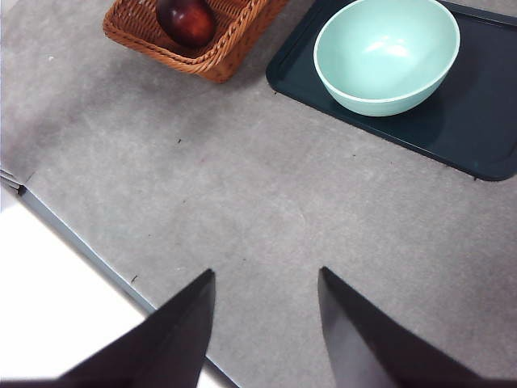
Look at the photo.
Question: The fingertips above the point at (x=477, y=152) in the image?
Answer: no

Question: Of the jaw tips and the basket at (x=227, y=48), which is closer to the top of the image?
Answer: the basket at (x=227, y=48)

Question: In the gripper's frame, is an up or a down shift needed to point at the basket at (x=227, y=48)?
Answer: up

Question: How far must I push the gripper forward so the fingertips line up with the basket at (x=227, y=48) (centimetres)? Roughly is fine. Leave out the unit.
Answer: 29

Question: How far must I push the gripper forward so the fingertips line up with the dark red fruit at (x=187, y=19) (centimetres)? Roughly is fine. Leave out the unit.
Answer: 35

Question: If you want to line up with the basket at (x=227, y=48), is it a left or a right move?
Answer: left

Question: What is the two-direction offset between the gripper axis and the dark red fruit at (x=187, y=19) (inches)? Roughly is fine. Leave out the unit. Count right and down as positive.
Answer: -3, -4

